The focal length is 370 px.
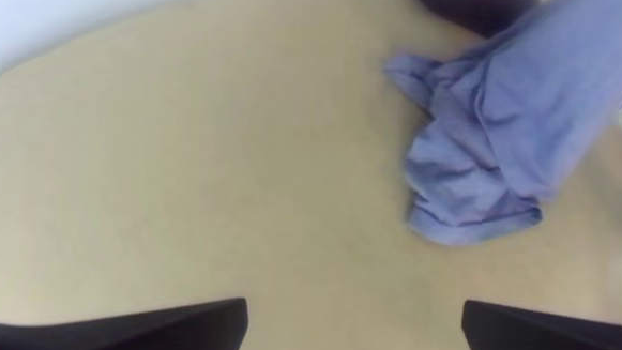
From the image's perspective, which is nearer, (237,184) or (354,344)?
(354,344)

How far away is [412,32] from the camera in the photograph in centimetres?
51.2

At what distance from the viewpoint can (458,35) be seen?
544mm

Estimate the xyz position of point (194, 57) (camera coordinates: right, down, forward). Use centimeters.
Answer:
(-13.3, -13.4, 39.0)

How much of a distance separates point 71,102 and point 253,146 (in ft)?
0.689

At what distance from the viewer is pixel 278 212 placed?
0.295m

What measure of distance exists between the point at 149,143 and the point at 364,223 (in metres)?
0.203

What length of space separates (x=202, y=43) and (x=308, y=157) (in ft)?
0.670

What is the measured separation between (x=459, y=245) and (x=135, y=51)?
40.5 cm

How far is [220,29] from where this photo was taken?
1.408ft

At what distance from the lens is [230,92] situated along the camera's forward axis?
0.364 metres

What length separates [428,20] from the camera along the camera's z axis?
0.551 meters

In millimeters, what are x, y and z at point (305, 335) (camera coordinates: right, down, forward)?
(-5, 111, 239)

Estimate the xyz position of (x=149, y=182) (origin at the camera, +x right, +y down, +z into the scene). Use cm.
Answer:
(-13.6, 0.3, 28.9)

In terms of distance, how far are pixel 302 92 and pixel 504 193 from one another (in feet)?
0.746

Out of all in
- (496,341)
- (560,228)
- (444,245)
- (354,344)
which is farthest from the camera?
(560,228)

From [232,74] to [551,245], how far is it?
1.275 feet

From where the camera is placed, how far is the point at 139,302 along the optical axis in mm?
232

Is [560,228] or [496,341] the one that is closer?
[496,341]

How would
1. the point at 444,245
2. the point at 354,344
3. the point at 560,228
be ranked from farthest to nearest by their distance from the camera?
the point at 560,228, the point at 444,245, the point at 354,344

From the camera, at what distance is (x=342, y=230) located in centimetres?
29.5

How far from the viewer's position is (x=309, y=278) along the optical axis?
266 millimetres

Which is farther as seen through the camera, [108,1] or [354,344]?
[108,1]
